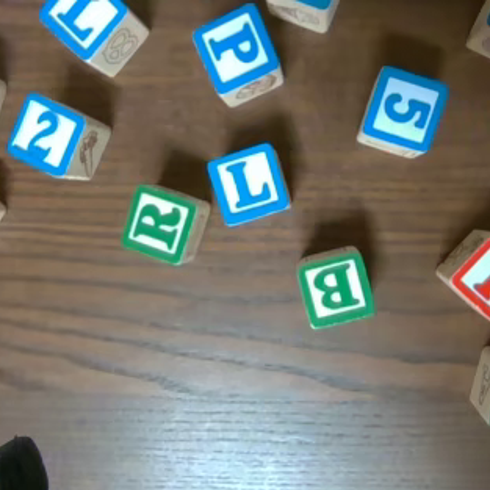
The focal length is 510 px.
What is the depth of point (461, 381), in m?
0.263
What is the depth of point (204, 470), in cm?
28.0
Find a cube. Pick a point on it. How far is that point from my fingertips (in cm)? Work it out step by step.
Where the fingertips would meet: pixel (283, 465), depth ≈ 9.5 cm
Cube: pixel (235, 47), depth ≈ 21.7 cm
Ahead = object depth − fingertip depth = 21.7 − 9.5 = 12.2 cm
Right of the fingertips ≈ -2.1 cm
Down from the fingertips ≈ -13.4 cm
Total distance = √(ahead² + right² + down²) = √(12.2² + (-2.1)² + (-13.4)²) = 18.2 cm
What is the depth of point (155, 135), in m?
0.254
